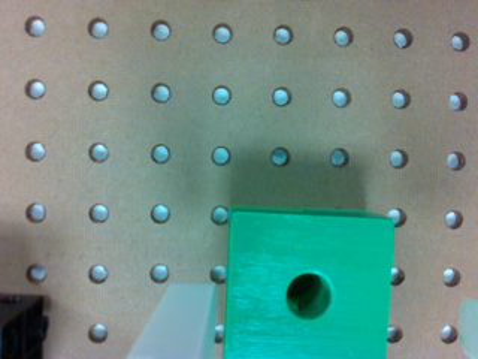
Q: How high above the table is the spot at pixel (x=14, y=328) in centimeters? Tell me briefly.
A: The spot at pixel (x=14, y=328) is 2.8 cm above the table.
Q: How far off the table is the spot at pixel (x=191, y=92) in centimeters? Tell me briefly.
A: The spot at pixel (x=191, y=92) is 0.0 cm above the table.
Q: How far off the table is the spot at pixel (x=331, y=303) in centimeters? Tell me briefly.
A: Relative to the table, the height of the spot at pixel (x=331, y=303) is 3.2 cm.
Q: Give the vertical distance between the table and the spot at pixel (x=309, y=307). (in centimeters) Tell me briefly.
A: Measured up from the table, the spot at pixel (x=309, y=307) is at 2.1 cm.
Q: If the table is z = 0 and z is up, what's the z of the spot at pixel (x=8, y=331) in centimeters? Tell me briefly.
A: The spot at pixel (x=8, y=331) is 3.2 cm above the table.
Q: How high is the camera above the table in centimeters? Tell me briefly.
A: The camera is 19.4 cm above the table.
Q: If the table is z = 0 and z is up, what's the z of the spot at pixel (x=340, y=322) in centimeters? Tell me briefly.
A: The spot at pixel (x=340, y=322) is 3.1 cm above the table.
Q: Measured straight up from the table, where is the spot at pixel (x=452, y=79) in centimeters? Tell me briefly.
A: Relative to the table, the height of the spot at pixel (x=452, y=79) is 0.0 cm.
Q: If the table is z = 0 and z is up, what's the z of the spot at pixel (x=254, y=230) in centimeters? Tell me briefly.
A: The spot at pixel (x=254, y=230) is 3.1 cm above the table.
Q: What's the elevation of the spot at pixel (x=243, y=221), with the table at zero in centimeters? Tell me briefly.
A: Measured up from the table, the spot at pixel (x=243, y=221) is at 3.1 cm.
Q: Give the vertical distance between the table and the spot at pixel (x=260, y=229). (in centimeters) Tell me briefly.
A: The spot at pixel (x=260, y=229) is 3.1 cm above the table.
